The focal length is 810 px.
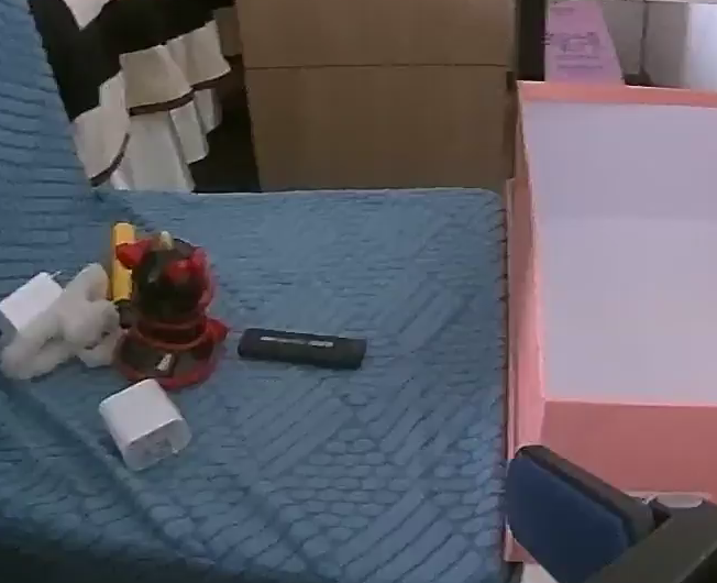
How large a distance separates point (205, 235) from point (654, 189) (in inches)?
14.81

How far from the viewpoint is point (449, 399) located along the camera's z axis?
50.7 centimetres

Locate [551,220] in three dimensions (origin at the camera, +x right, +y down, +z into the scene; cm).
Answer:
(16.0, -5.7, 65.6)

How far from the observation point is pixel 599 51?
55.99 inches

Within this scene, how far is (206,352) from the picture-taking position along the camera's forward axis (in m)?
0.54

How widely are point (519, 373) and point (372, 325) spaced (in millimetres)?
141

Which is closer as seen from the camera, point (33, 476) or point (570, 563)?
point (570, 563)

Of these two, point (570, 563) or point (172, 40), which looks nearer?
point (570, 563)

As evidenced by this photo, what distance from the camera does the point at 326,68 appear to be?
3.994ft

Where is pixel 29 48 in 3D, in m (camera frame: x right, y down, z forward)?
(-0.268, -0.201, 0.607)

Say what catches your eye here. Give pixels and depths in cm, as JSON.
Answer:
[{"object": "wooden nightstand", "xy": [366, 20], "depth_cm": 116.0}, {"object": "red-and-black figurine", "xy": [171, 311], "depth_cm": 52.2}, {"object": "black stick", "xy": [302, 347], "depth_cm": 54.3}, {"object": "white plug charger", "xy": [143, 424], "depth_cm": 47.5}, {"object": "white fluffy toy", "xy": [64, 339], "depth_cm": 54.7}]

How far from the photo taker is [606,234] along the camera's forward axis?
63.7 centimetres

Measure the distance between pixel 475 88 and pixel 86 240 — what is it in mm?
746

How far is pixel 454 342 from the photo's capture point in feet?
1.79

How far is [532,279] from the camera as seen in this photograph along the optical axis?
434mm

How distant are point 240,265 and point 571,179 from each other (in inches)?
10.83

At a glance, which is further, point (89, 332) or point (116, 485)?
point (89, 332)

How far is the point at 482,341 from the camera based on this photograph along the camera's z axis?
0.54 meters
